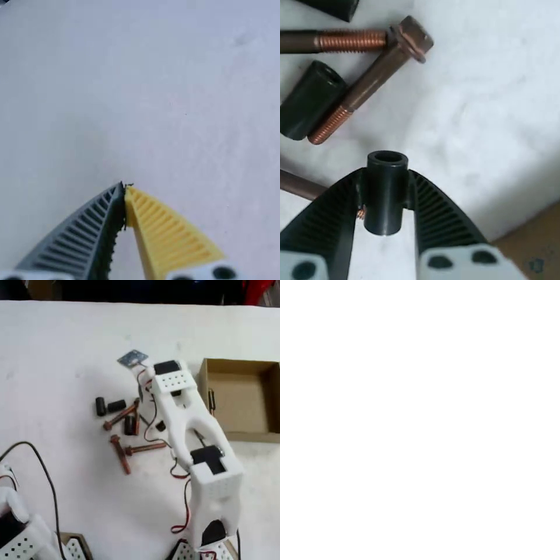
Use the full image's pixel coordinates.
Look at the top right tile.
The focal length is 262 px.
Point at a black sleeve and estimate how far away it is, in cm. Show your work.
Location: (386, 195)
Opposite edges: (386, 150), (386, 235)
Size in pixels = 235 − 150 = 85 px
Actual size ≈ 4.0 cm
Depth = focal length × actual size / size in pixels = 262 × 4.0 / 85 = 12.3 cm
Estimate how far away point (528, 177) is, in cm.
14.8
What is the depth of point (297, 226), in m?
0.092
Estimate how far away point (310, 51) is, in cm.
11.7
